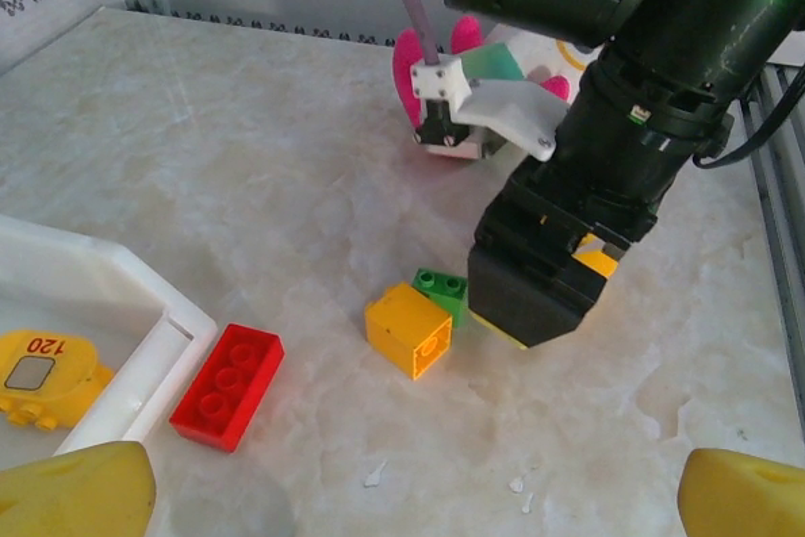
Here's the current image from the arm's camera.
Which side of the yellow brick at x=407, y=330 is the inner side, facing the red brick at x=227, y=386, in the image, left or right?
Answer:
left
Horizontally in the camera view, the space between the yellow brick at x=407, y=330 and the red brick at x=227, y=386 lies on which side of the red brick at x=227, y=386, right or left?
Answer:
right
